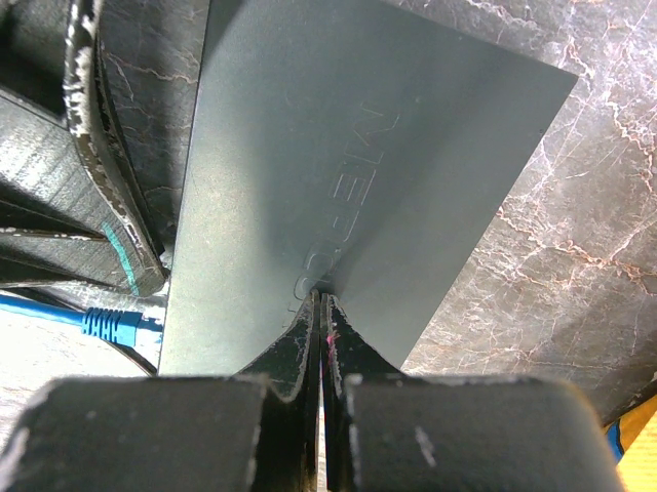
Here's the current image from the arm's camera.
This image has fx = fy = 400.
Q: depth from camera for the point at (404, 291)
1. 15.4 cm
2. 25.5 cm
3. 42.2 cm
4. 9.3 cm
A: 1
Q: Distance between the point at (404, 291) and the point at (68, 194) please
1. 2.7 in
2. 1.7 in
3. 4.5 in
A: 3
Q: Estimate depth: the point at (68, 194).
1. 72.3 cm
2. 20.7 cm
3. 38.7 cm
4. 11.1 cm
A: 4
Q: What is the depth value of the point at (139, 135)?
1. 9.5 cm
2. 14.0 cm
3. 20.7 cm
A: 2
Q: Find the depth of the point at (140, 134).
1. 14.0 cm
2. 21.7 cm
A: 1
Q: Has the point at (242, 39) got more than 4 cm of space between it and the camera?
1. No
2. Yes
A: 2
